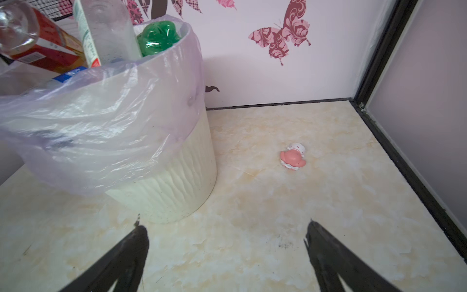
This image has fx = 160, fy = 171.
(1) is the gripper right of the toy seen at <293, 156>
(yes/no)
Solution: No.
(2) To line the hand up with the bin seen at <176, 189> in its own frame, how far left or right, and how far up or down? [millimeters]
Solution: In the gripper frame, pointing the fingers straight at the bin seen at <176, 189> calls for a shift of 90 mm left and 110 mm down.
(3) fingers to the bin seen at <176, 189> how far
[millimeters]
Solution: 210 mm from the fingertips.
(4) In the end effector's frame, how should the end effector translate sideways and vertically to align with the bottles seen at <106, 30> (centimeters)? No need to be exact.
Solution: It's 16 cm left and 11 cm up in the gripper's frame.
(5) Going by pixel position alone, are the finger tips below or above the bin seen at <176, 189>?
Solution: The finger tips appear below the bin seen at <176, 189> in the photo.
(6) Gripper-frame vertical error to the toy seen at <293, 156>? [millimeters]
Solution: In gripper coordinates, the vertical correction needed to align with the toy seen at <293, 156> is 118 mm down.
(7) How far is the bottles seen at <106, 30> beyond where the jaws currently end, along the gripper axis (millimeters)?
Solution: The bottles seen at <106, 30> is 186 mm ahead.
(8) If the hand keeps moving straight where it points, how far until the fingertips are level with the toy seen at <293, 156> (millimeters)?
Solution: Estimated 273 mm.
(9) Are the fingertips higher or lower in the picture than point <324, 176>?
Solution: In the picture, the fingertips appear lower than point <324, 176>.
